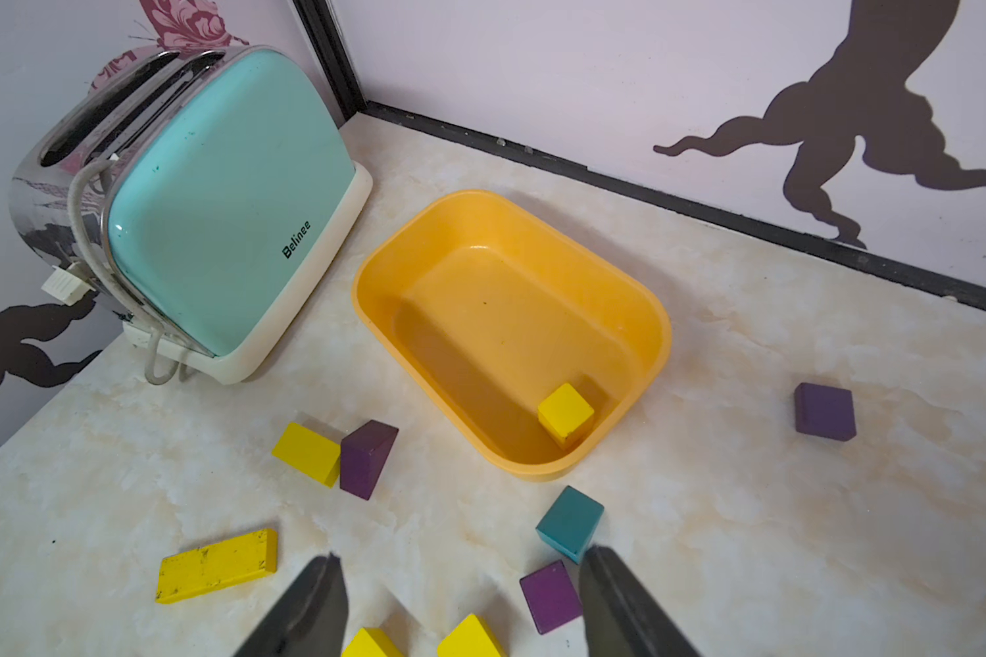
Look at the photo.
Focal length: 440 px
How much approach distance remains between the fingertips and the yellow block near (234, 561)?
About 0.161 meters along the axis.

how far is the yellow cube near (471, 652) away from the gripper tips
My estimate: 0.212 meters.

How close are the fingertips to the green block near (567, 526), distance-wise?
Around 0.216 meters to the green block near (567, 526).

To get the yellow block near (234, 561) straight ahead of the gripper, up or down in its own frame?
It's down in the gripper's frame.

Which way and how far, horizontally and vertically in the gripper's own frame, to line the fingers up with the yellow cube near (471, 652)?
It's 0.005 meters to the right and 0.191 meters down in the gripper's frame.

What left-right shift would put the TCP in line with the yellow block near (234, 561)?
Estimate: 0.174 meters to the left.

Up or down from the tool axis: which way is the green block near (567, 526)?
In the end effector's frame, pointing straight at the green block near (567, 526) requires the gripper to move down.

